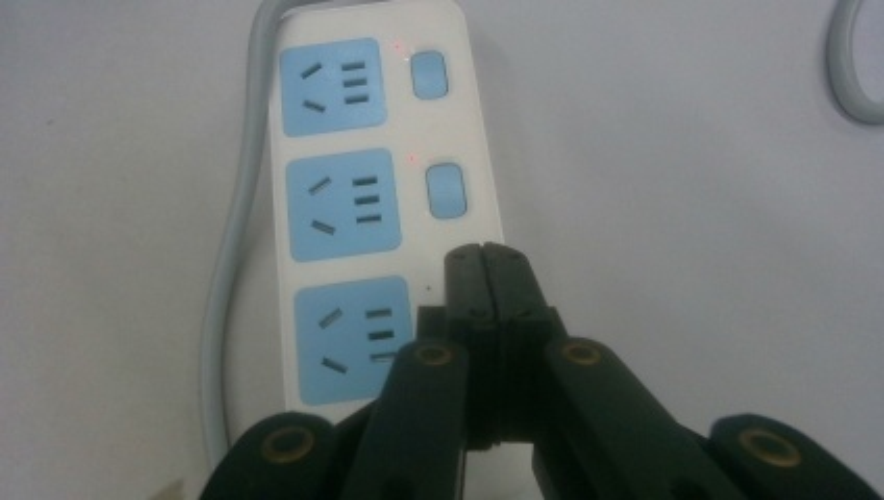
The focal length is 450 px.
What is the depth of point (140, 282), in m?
0.165
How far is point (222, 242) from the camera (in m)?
0.165
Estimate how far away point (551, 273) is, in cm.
16.4
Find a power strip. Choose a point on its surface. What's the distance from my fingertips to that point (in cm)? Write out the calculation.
Where the fingertips would meet: at (476, 284), depth ~ 11.2 cm
Power strip: at (384, 198), depth ~ 14.1 cm
Ahead = object depth - fingertip depth = 14.1 - 11.2 = 2.9 cm
Right of the fingertips ~ -2.6 cm
Down from the fingertips ~ -2.5 cm
Distance = sqrt(ahead**2 + right**2 + down**2) = sqrt(2.9**2 + (-2.6)**2 + (-2.5)**2) = 4.6 cm
